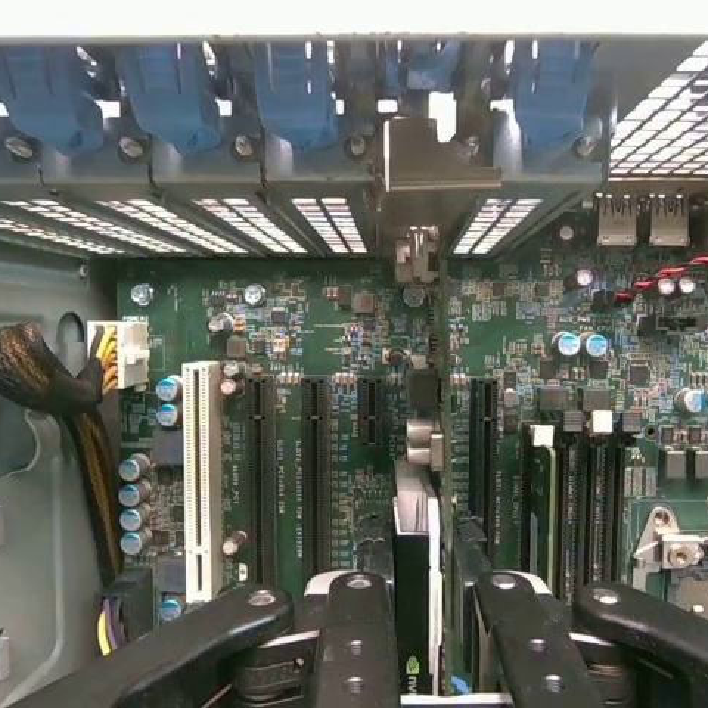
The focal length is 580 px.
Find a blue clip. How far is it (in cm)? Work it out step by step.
Location: (289, 89)
Opposite edges: (257, 101), (330, 91)
Size in the image = √((330 − 257)² + (101 − 91)²) = 74 px
Real size ≈ 1.2 cm
Depth = focal length × real size ÷ size in the image = 580 × 1.2 ÷ 74 = 9.4 cm
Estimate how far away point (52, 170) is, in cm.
10.5
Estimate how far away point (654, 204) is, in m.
0.20
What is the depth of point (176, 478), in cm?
21.8
